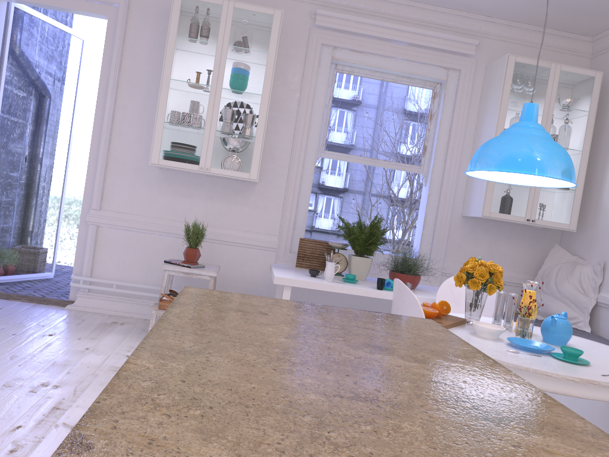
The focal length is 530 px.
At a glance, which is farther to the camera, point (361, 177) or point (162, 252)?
point (361, 177)

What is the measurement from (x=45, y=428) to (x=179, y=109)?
2.44 meters

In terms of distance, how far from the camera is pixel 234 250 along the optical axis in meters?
4.43

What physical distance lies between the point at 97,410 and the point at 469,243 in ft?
14.5

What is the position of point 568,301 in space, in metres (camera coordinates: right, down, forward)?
(2.10, 0.59, 4.20)

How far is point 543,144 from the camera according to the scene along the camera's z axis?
2605 mm

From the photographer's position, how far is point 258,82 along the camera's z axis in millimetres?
3987

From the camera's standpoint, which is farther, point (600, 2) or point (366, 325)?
point (600, 2)

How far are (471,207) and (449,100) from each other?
3.15ft

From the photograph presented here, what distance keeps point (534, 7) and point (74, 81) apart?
4.19 m

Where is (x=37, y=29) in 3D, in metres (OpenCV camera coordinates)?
(-2.36, -1.76, 4.67)

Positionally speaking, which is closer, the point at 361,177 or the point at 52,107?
the point at 52,107

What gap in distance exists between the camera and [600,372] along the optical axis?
2053 millimetres

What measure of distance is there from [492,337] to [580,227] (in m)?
2.61

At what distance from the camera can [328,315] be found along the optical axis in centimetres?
123

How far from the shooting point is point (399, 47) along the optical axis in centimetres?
447

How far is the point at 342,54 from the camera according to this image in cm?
447

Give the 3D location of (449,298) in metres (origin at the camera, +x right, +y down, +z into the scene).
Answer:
(0.93, 0.45, 3.39)

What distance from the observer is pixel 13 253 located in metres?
4.80

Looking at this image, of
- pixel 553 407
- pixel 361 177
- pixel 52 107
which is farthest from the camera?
pixel 361 177

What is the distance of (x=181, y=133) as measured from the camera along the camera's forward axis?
3950mm

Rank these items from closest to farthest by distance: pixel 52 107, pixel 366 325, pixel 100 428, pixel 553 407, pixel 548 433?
1. pixel 100 428
2. pixel 548 433
3. pixel 553 407
4. pixel 366 325
5. pixel 52 107

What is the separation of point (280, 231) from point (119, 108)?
5.39 feet
